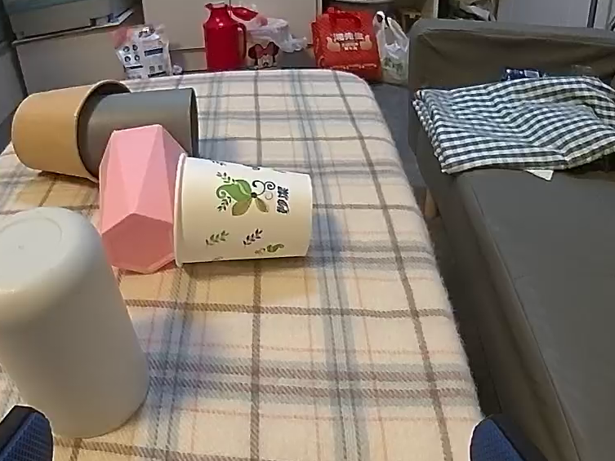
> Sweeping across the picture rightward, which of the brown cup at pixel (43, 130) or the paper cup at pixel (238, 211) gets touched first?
the brown cup
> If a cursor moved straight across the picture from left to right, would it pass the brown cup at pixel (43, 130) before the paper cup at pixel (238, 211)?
yes
